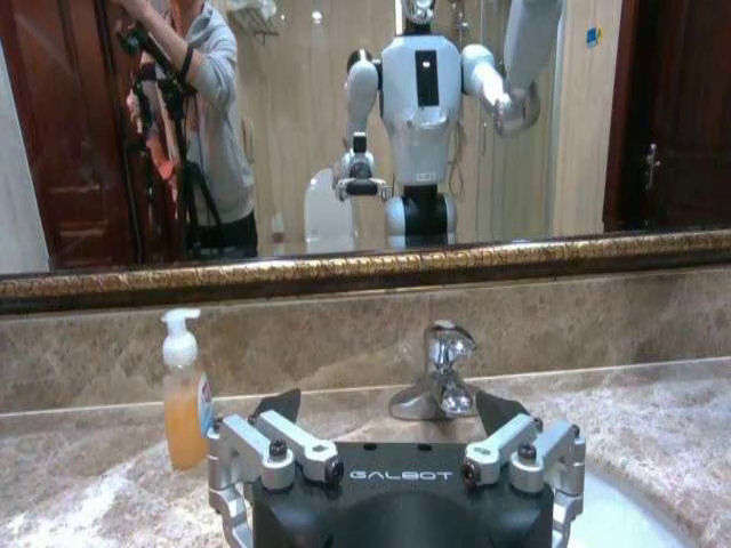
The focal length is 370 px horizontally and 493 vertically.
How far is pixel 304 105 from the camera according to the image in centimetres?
194.1

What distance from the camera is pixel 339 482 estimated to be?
0.112 m

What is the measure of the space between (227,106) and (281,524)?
1.074m

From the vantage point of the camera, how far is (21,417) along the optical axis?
483 millimetres

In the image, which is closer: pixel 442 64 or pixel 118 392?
pixel 118 392

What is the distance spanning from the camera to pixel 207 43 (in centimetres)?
100.6

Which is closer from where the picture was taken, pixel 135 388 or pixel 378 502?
pixel 378 502

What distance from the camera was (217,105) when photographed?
1009 mm

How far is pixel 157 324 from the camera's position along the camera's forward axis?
1.499ft

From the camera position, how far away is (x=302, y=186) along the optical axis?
6.498 feet

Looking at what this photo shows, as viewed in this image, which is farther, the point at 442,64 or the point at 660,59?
the point at 660,59

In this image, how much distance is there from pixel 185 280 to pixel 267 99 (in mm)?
1672

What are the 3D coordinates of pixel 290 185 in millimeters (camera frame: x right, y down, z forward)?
(-418, -358, 1986)

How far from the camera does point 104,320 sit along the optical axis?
452 mm

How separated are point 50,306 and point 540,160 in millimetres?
2122

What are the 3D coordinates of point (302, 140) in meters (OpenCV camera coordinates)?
(-0.353, -0.528, 1.961)

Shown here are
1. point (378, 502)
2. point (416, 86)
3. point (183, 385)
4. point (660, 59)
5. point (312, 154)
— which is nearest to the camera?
point (378, 502)

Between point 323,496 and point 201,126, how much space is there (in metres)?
1.094

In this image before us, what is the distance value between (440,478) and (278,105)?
2.021 m

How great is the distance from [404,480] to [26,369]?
565mm

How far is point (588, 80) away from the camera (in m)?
1.625

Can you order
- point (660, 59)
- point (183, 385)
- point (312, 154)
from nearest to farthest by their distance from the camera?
point (183, 385), point (660, 59), point (312, 154)

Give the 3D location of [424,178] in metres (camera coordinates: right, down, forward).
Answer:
(0.118, -0.157, 0.810)
